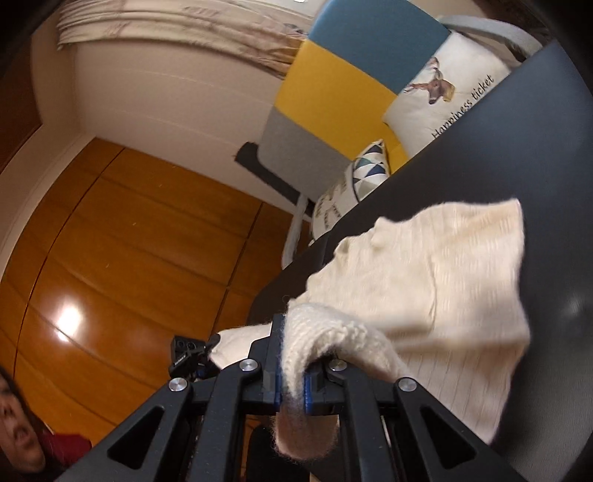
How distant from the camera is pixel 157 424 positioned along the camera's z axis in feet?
0.165

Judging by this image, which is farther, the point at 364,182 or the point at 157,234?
the point at 157,234

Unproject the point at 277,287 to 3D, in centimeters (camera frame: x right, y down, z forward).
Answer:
(-6.0, 12.5, 94.5)

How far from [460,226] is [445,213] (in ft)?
0.112

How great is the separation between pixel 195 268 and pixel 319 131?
1105 millimetres

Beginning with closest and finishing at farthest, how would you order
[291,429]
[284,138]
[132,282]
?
[291,429] < [284,138] < [132,282]

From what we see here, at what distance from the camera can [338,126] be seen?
82.9 cm

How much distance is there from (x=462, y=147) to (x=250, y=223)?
5.166ft

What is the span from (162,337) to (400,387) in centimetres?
142.5

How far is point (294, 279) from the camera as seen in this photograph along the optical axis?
2.542ft

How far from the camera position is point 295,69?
712 millimetres

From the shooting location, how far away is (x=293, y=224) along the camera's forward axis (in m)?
1.179

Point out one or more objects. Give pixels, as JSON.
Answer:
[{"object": "dark table", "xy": [549, 156]}]

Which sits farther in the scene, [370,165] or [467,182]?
[370,165]

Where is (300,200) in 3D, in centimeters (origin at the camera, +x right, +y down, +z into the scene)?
(5.4, -33.0, 127.5)

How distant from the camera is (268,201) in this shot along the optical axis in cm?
182.4

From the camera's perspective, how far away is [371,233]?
0.369 m

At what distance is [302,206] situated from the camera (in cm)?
124.6
